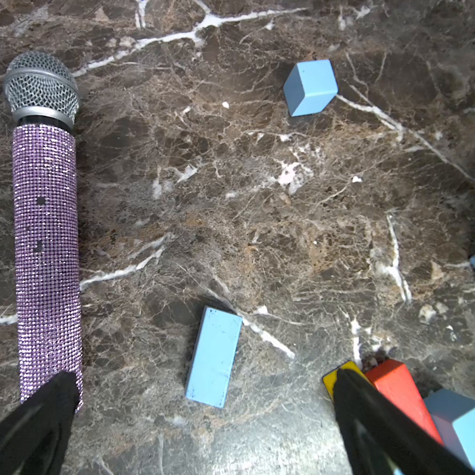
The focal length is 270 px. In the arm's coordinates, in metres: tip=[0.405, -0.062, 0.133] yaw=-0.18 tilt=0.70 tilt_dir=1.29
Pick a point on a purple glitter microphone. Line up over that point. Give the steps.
Purple glitter microphone: at (45, 229)
Going straight down, the gripper lands at: (188, 334)
Offset right in the picture ≈ -0.096 m
Offset up in the picture ≈ 0.067 m
Picture right, in the arm's axes = (cos(yaw), sin(yaw)) = (cos(-0.18), sin(-0.18)) = (0.984, -0.179)
Picture up, in the arm's axes = (-sin(yaw), cos(yaw)) = (0.179, 0.984)
Move = offset right × picture right + offset up × picture up = -0.096 × (0.984, -0.179) + 0.067 × (0.179, 0.984) = (-0.082, 0.083) m
Goal = tip + move = (0.405, -0.062) + (-0.082, 0.083) = (0.323, 0.021) m
Distance to move = √((-0.082)² + 0.083²) = 0.117 m
Lined up before moving (within 0.02 m)? 0.117 ≥ 0.02, so no
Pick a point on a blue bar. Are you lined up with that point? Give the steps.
Blue bar: at (213, 358)
Going straight down, the gripper lands at: (188, 334)
Offset right in the picture ≈ 0.018 m
Offset up in the picture ≈ -0.014 m
Picture right, in the arm's axes = (cos(yaw), sin(yaw)) = (cos(-0.18), sin(-0.18)) = (0.984, -0.179)
Picture up, in the arm's axes = (-sin(yaw), cos(yaw)) = (0.179, 0.984)
Move = offset right × picture right + offset up × picture up = 0.018 × (0.984, -0.179) + (-0.014) × (0.179, 0.984) = (0.015, -0.017) m
Goal = tip + move = (0.405, -0.062) + (0.015, -0.017) = (0.420, -0.079) m
Distance to move = √(0.015² + (-0.017)²) = 0.023 m
Lined up (within 0.02 m)? 0.023 ≥ 0.02, so no
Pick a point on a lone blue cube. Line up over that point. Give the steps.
Lone blue cube: at (310, 86)
Going straight down, the gripper lands at: (188, 334)
Offset right in the picture ≈ 0.099 m
Offset up in the picture ≈ 0.187 m
Picture right, in the arm's axes = (cos(yaw), sin(yaw)) = (cos(-0.18), sin(-0.18)) = (0.984, -0.179)
Picture up, in the arm's axes = (-sin(yaw), cos(yaw)) = (0.179, 0.984)
Move = offset right × picture right + offset up × picture up = 0.099 × (0.984, -0.179) + 0.187 × (0.179, 0.984) = (0.131, 0.166) m
Goal = tip + move = (0.405, -0.062) + (0.131, 0.166) = (0.536, 0.104) m
Distance to move = √(0.131² + 0.166²) = 0.211 m
Lined up before moving (within 0.02 m)? 0.211 ≥ 0.02, so no
